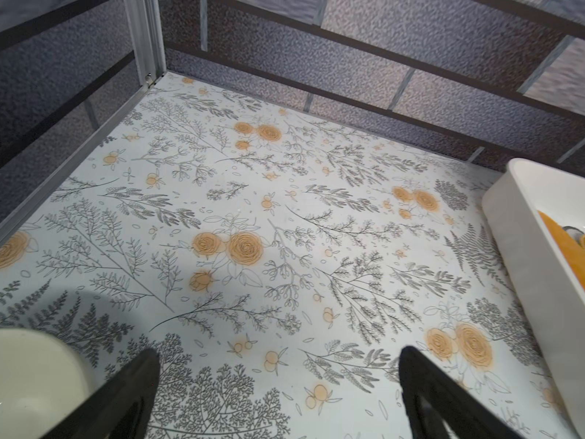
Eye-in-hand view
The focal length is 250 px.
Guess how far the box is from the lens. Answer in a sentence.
It's about 12.4 in away.

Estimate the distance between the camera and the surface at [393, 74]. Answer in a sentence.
Its depth is about 16.9 in.

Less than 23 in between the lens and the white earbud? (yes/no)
The camera can't see the white earbud from here.

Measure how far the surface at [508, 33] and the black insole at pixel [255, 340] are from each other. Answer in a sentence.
I can't answer that: there isn't a black insole in the photo.

